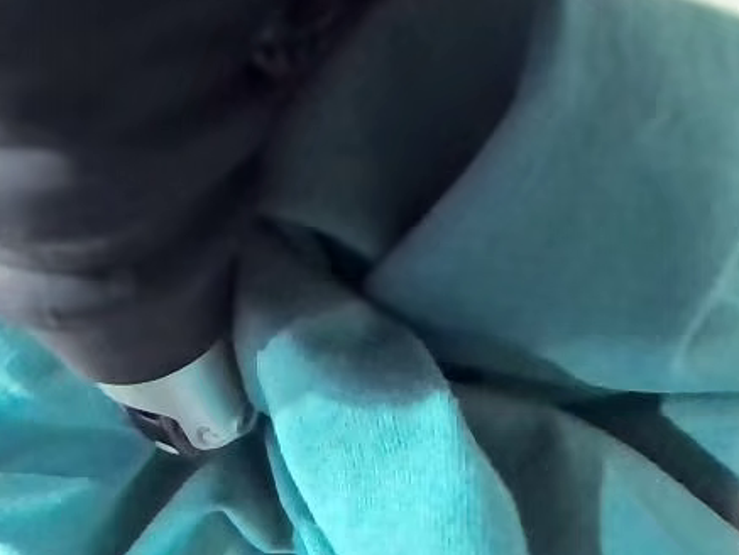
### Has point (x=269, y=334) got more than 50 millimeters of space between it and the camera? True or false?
true

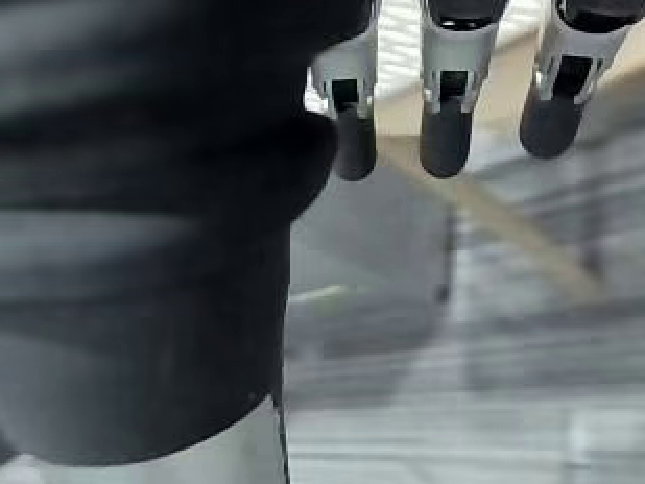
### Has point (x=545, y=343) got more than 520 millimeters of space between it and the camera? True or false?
true

